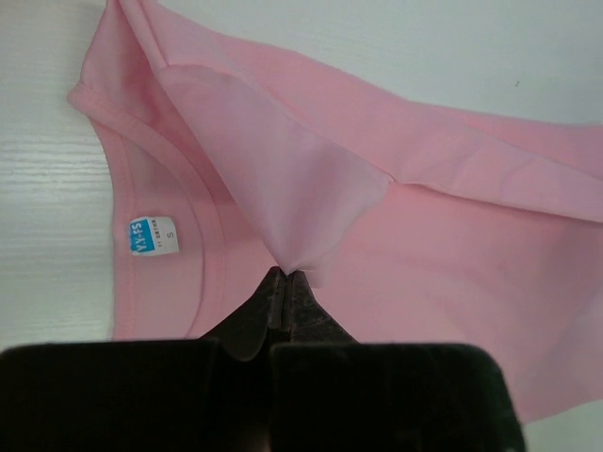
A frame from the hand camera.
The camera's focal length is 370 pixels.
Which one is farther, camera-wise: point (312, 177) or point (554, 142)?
point (554, 142)
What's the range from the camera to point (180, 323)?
~248 mm
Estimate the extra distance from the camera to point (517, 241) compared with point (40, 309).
~142 mm
